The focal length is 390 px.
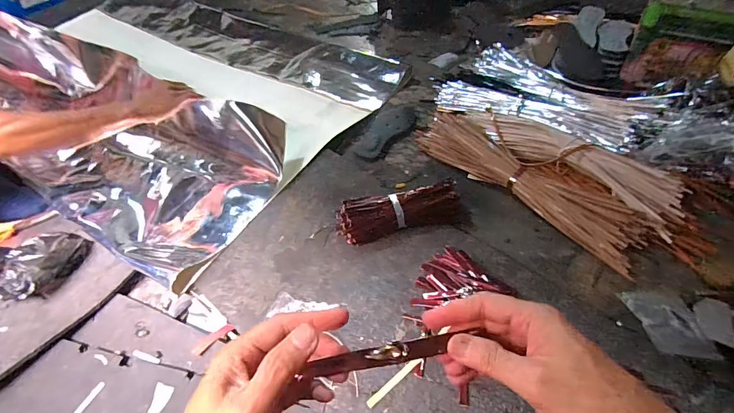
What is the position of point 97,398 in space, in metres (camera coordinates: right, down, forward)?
(-0.442, 0.315, 0.638)

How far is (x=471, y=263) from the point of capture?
2.379 feet

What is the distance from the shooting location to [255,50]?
140.3cm

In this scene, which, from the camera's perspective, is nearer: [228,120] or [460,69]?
[228,120]

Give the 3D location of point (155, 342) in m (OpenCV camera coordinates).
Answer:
(-0.384, 0.248, 0.707)

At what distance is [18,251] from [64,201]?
16.2cm

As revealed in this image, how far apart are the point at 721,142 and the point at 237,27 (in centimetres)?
157.2

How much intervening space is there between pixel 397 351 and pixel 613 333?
55.5cm

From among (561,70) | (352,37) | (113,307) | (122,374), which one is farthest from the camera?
(352,37)

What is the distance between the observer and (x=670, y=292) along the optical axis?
2.316 feet

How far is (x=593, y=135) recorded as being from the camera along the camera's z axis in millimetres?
869

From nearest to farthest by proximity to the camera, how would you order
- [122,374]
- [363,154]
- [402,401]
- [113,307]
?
[402,401] → [122,374] → [113,307] → [363,154]

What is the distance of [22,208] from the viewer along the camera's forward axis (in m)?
1.01

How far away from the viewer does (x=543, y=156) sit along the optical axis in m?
0.88

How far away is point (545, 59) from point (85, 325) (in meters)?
1.42

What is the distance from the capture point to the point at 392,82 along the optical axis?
3.942 ft

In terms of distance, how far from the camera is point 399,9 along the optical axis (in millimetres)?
1477

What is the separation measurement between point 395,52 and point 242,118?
0.86m

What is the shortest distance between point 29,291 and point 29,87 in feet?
2.92

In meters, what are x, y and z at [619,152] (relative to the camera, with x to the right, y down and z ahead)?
(0.529, -0.114, 0.816)

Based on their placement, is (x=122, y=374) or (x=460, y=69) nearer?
(x=122, y=374)

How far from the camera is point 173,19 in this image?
5.059 ft
